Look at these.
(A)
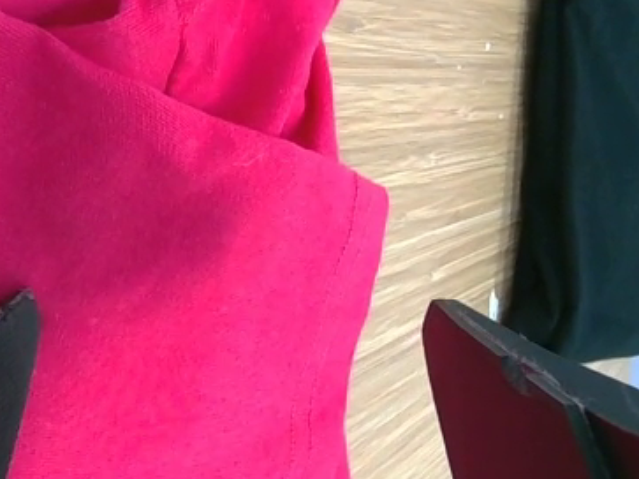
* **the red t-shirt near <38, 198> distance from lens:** 13.0 cm
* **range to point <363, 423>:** 26.8 cm
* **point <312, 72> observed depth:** 19.6 cm
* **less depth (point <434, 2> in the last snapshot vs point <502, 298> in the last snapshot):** point <434, 2> in the last snapshot
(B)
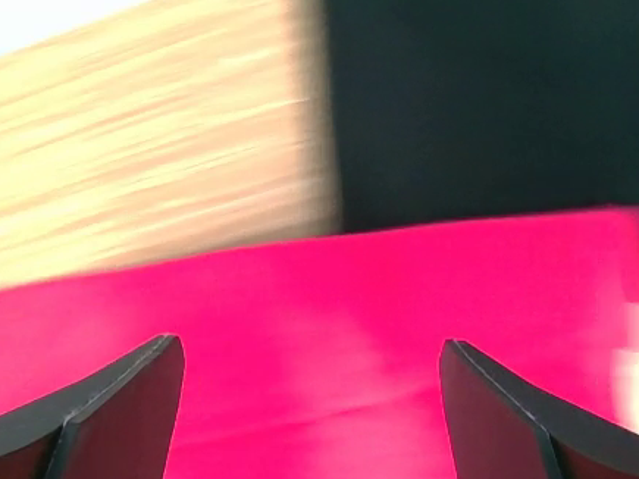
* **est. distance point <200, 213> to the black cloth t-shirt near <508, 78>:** 17.9 cm
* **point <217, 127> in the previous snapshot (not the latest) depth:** 15.8 cm
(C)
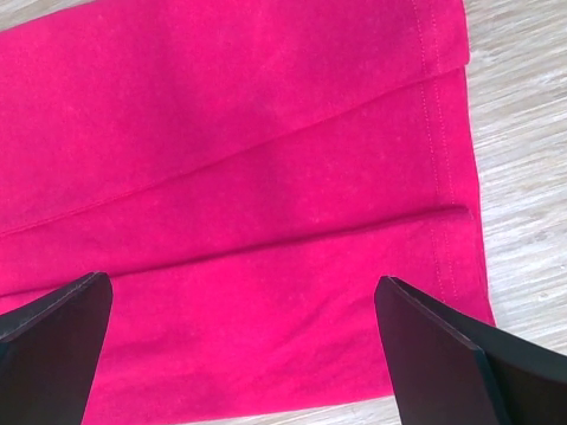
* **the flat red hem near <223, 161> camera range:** 26.2 cm
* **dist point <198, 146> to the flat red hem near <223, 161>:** 1.6 cm
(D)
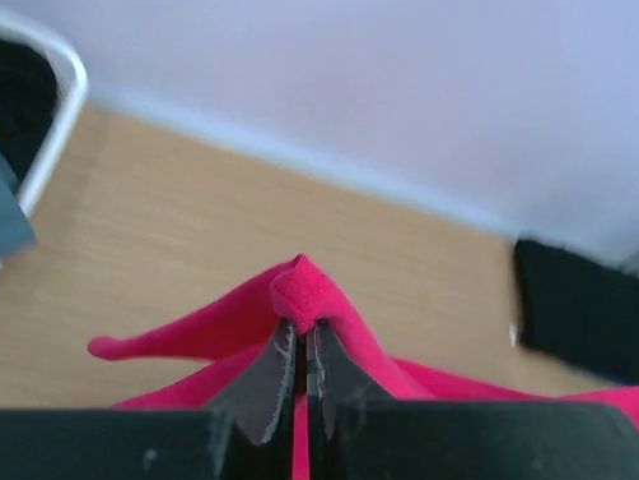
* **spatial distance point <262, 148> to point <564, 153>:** 44.4 cm
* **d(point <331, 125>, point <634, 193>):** 50.8 cm
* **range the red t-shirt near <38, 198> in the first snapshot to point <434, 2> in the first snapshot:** 19.5 cm
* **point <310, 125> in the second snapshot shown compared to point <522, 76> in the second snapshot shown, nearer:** point <522, 76> in the second snapshot shown
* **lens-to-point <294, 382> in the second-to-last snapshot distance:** 27.7 cm
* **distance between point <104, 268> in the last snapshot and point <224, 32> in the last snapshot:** 31.0 cm
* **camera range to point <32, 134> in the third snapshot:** 26.0 cm
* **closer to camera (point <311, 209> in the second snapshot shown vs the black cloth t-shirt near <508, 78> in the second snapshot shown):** the black cloth t-shirt near <508, 78> in the second snapshot shown
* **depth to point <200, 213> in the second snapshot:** 33.5 cm
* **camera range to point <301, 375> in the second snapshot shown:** 31.1 cm
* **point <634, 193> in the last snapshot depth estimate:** 80.7 cm
